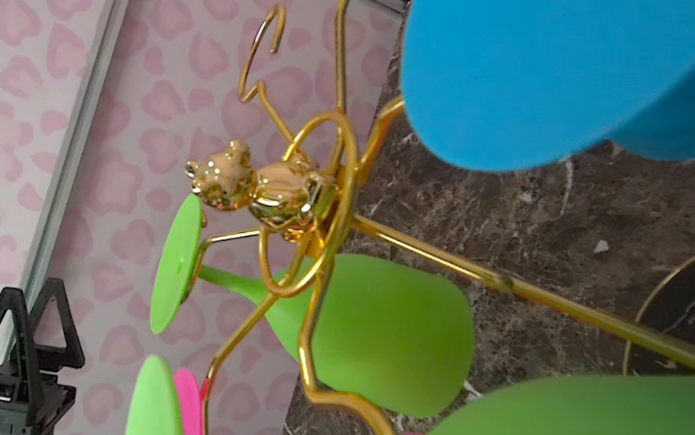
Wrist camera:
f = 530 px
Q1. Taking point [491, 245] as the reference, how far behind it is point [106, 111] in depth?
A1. 125 mm

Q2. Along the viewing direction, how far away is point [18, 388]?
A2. 322 mm

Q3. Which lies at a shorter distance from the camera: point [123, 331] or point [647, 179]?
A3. point [647, 179]

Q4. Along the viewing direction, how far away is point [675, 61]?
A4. 88 mm

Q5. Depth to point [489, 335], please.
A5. 521 mm

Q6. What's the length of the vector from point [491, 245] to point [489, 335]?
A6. 76 mm

